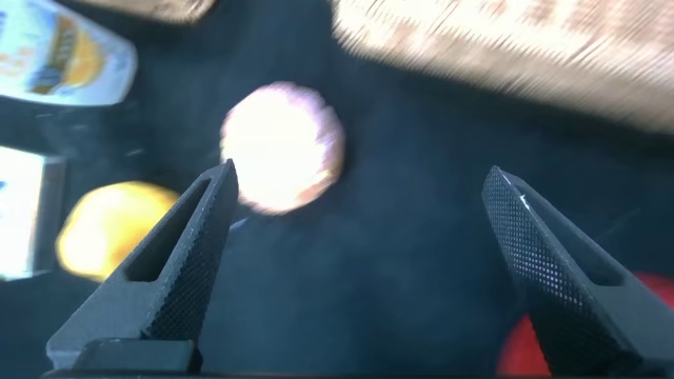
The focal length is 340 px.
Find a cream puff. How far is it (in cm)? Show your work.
Pixel: (282, 146)
Edge pixels: (257, 88), (309, 202)
Apparent span = sqrt((309 - 257)^2 + (202 - 88)^2) = 125 px
Actual span: about 7.7 cm
Distance = focal length * actual span / apparent span = 340 * 7.7 / 125 = 20.9 cm
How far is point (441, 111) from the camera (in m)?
0.231
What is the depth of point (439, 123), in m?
0.231
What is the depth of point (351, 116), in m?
0.239
